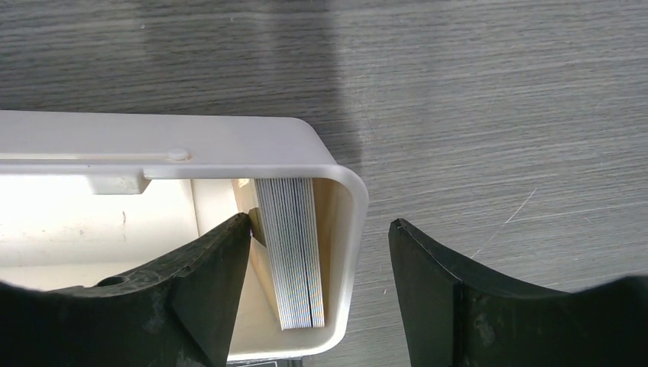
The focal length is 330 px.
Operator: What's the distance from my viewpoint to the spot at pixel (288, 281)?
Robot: around 13.2 cm
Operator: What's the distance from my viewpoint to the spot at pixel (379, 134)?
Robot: around 16.5 cm
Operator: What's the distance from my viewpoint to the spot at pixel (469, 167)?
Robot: around 18.5 cm
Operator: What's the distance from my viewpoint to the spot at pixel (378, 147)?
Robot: around 16.9 cm
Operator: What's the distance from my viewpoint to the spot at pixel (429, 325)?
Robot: around 9.3 cm
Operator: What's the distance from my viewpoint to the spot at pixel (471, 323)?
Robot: around 6.6 cm
